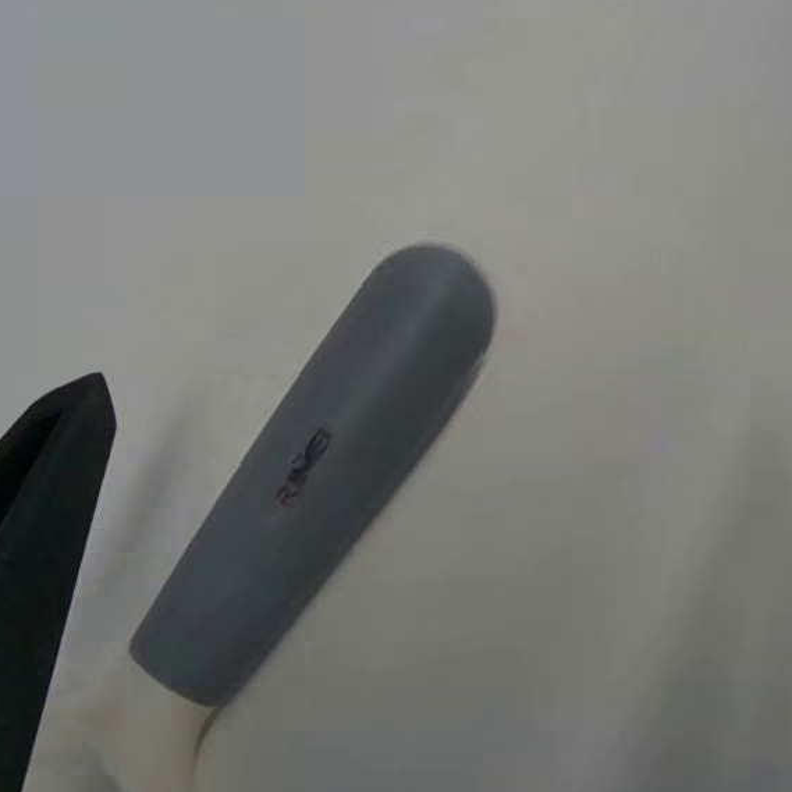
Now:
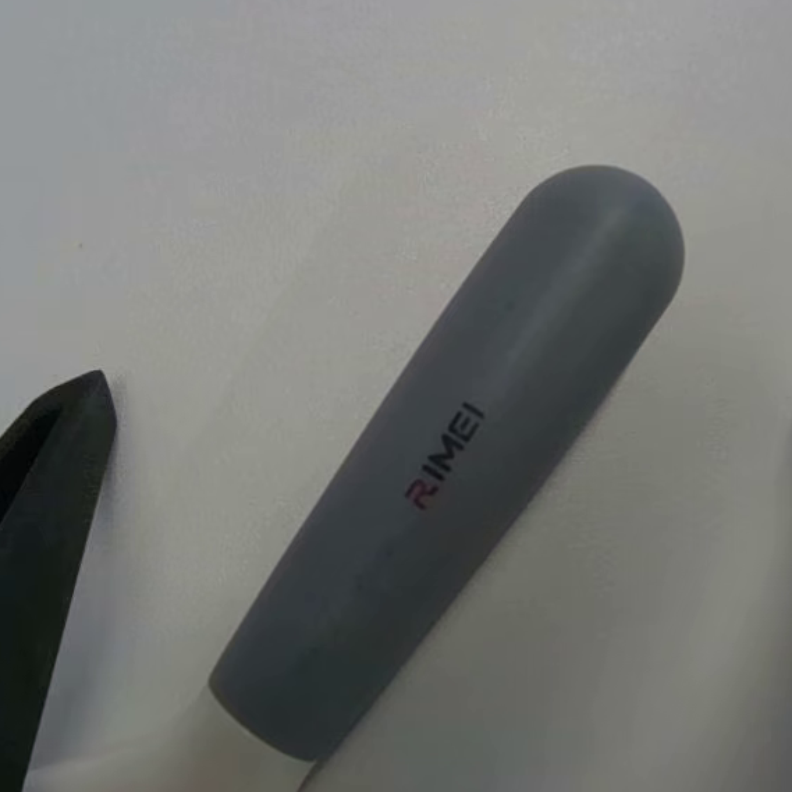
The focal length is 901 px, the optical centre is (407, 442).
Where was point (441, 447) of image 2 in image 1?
[301, 462]
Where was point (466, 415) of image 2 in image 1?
[319, 438]
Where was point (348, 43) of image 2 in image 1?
[252, 143]
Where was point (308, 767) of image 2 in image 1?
[209, 711]
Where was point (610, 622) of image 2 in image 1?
[451, 600]
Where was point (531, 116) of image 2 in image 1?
[396, 201]
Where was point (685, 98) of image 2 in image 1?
[518, 186]
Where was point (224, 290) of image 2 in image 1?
[151, 340]
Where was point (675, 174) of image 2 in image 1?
[509, 247]
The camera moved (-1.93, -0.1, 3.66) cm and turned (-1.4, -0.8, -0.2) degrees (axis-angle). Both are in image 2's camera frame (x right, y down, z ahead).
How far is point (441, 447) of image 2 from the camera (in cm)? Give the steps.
Same point in image 1: (301, 462)
Lens distortion: small
Without the rotation = (301, 462) rotated by (1.4, 0.8, 0.2) degrees = (314, 440)
Disparity in x = 314 - 441 = -127 px
Pixels from centre = 314 - 407 = -93 px
Depth = (focal length · move right - pixels from centre · move ahead) / disparity = (901 · (-1.93) - (-93) · 3.66) / (-127) = (-1738.93 - (-340.38)) / (-127) = -1398.55 / (-127) = 11.0 cm
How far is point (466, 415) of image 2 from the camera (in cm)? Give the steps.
Same point in image 1: (319, 438)
Lens distortion: small
Without the rotation = (319, 438) rotated by (1.4, 0.8, 0.2) degrees = (332, 416)
Disparity in x = 332 - 466 = -134 px
Pixels from centre = 332 - 407 = -75 px
Depth = (focal length · move right - pixels from centre · move ahead) / disparity = (901 · (-1.93) - (-75) · 3.66) / (-134) = (-1738.93 - (-274.5)) / (-134) = -1464.43 / (-134) = 10.9 cm
